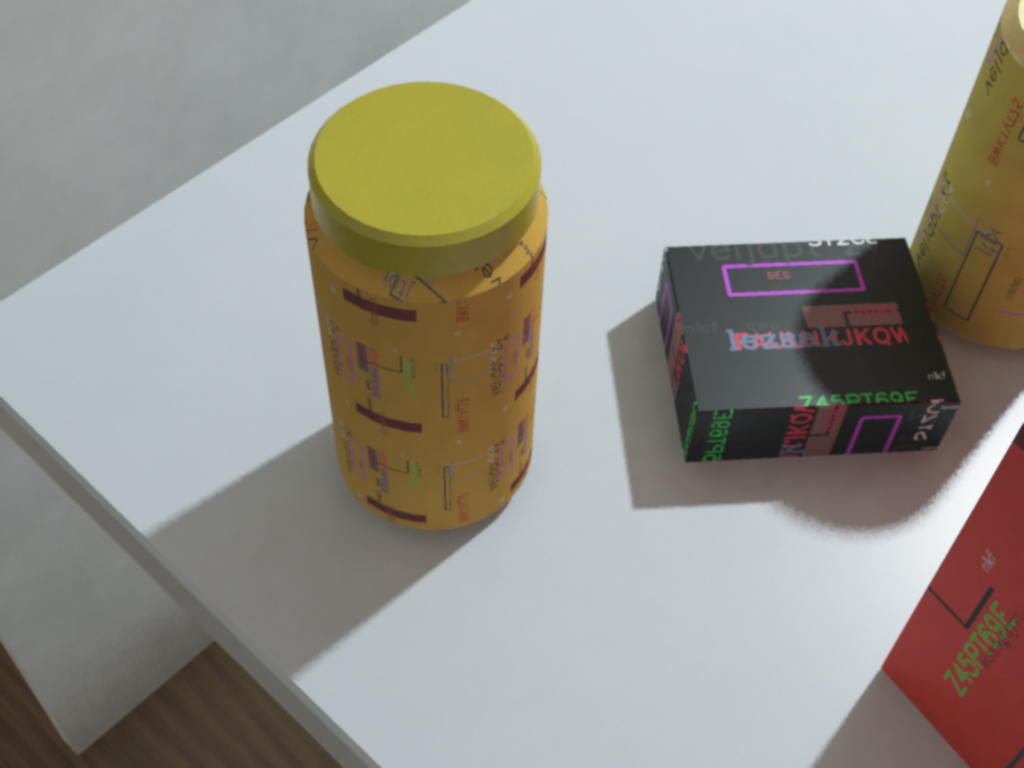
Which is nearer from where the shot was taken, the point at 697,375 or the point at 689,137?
the point at 697,375

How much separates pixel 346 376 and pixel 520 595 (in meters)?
0.096

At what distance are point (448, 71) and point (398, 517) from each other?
0.228 m

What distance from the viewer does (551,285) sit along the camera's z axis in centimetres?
50.3

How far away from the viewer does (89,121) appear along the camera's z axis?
699mm

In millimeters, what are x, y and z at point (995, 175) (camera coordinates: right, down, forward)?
(156, -67, 434)

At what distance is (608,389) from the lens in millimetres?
474

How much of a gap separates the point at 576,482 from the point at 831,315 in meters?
0.105

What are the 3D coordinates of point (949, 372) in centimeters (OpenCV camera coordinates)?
(14.5, -0.4, 44.5)

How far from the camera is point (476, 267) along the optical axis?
0.338 meters

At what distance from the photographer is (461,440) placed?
39.3cm

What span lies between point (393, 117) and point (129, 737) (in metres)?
0.869

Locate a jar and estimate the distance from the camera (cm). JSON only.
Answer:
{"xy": [429, 297], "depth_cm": 34.0}

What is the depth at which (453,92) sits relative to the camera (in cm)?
35.8

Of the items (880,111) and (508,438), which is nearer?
(508,438)

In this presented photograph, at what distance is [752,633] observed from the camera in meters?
0.419

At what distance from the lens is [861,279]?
1.537 feet

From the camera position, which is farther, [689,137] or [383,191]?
[689,137]
